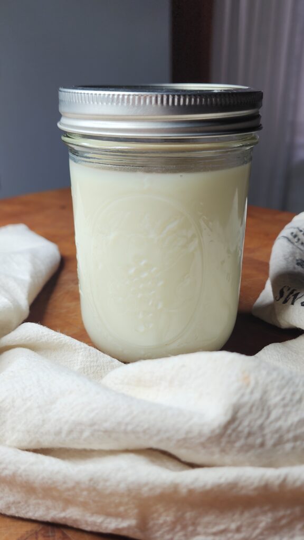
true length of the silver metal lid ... 0.071 m
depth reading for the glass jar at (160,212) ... 0.275 m
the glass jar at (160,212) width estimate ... 0.065 m
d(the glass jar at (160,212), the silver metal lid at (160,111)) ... 0.038 m
